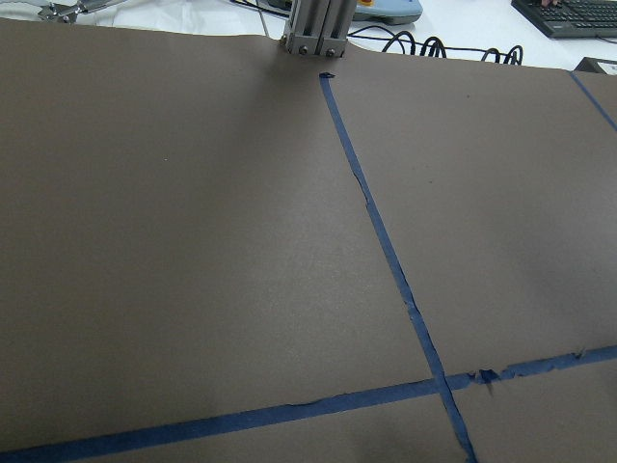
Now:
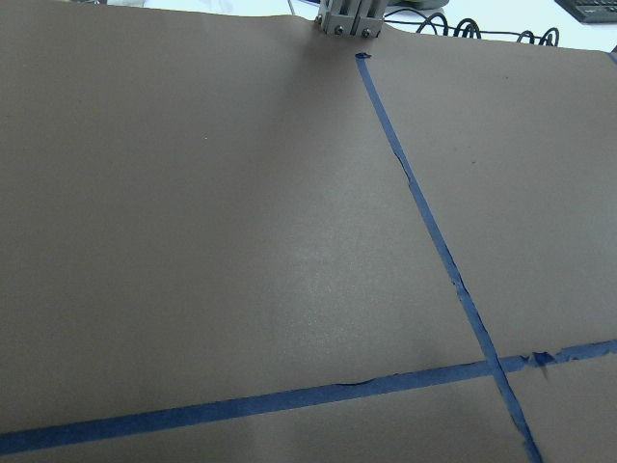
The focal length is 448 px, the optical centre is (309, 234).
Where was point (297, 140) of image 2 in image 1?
[257, 160]
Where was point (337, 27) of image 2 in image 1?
[302, 47]
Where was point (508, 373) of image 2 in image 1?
[454, 391]
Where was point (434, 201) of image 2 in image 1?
[390, 220]
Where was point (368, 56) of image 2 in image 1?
[332, 76]
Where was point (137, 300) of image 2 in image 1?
[89, 324]
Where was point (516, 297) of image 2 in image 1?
[466, 315]
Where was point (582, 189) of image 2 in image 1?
[536, 207]
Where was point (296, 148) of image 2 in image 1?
[256, 168]
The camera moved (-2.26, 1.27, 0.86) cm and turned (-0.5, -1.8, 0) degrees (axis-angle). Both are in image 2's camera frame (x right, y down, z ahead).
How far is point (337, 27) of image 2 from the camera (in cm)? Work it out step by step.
Match in image 1: (302, 47)
Lens distortion: small
Corrected for the turn = (302, 47) rotated by (0.5, 1.8, 0) degrees = (316, 42)
Parallax in x = 316 - 337 = -21 px
Pixels from centre = 316 - 309 = 7 px
Depth = (focal length * move right - pixels from centre * move ahead) / parallax = (448 * (-2.26) - 7 * 0.86) / (-21) = (-1012.48 - 6.02) / (-21) = -1018.5 / (-21) = 48.5 cm
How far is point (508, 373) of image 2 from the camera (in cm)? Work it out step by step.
Match in image 1: (454, 391)
Lens distortion: small
Corrected for the turn = (454, 391) rotated by (0.5, 1.8, 0) degrees = (469, 388)
Parallax in x = 469 - 508 = -39 px
Pixels from centre = 469 - 309 = 160 px
Depth = (focal length * move right - pixels from centre * move ahead) / parallax = (448 * (-2.26) - 160 * 0.86) / (-39) = (-1012.48 - 137.6) / (-39) = -1150.08 / (-39) = 29.5 cm
